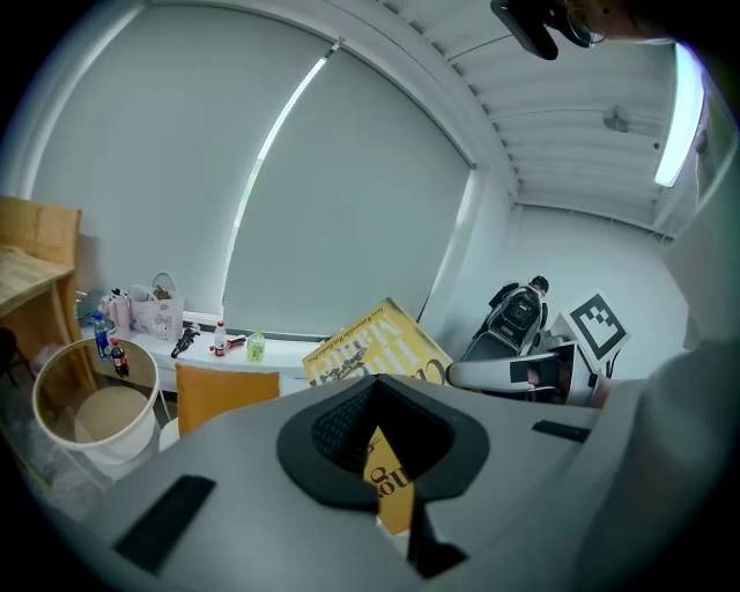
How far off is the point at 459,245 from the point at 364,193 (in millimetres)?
1099

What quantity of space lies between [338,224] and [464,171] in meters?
1.562

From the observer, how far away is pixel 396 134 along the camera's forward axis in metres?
1.030

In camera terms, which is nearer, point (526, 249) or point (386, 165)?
point (386, 165)

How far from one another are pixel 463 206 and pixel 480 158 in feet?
1.915

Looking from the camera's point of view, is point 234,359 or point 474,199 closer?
point 234,359

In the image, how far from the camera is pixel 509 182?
5.515ft

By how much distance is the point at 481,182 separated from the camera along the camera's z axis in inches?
58.67

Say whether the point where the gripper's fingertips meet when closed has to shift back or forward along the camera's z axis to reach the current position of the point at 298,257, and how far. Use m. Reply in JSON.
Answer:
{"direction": "forward", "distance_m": 0.894}

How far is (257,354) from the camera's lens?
0.836 meters

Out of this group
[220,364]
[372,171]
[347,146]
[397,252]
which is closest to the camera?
[220,364]

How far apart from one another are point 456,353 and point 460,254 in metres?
1.334

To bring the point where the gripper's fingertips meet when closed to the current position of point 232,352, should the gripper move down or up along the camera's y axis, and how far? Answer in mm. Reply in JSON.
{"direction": "down", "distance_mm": 279}

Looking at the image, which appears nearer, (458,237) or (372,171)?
(372,171)

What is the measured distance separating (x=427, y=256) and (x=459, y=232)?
46.2 centimetres

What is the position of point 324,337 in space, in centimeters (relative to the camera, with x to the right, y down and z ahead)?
(-38.7, 33.4, 129.9)

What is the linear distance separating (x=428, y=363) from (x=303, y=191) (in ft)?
3.548

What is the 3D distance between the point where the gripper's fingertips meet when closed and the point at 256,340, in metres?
0.993

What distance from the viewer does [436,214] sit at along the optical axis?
1508 mm

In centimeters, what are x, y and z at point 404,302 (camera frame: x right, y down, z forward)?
(28.5, 8.1, 164.9)

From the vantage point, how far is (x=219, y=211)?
68.4 cm

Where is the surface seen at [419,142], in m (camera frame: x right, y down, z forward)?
(0.369, -1.249, 1.150)

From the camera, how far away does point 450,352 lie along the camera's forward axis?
2064mm

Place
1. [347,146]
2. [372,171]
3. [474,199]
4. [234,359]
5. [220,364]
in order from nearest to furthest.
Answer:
1. [220,364]
2. [234,359]
3. [347,146]
4. [372,171]
5. [474,199]

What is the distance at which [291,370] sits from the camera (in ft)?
3.134

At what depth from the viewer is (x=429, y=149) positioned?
1.224 metres

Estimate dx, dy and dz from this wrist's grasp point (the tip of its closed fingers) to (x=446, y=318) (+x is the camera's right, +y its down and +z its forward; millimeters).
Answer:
(751, 205, 1630)
